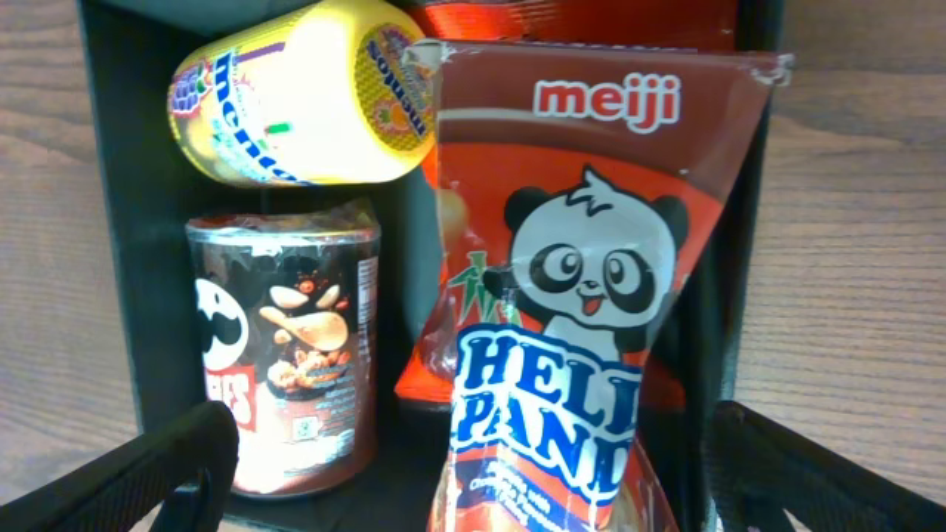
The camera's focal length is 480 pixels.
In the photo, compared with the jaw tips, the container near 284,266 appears higher.
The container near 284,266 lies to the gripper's left.
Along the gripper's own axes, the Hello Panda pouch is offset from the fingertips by 0.021 metres right, 0.057 metres up and 0.010 metres forward.
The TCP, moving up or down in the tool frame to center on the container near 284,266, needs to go 0.003 metres up.
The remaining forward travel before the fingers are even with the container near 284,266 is 0.075 metres.
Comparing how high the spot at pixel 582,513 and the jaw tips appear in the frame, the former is lower.
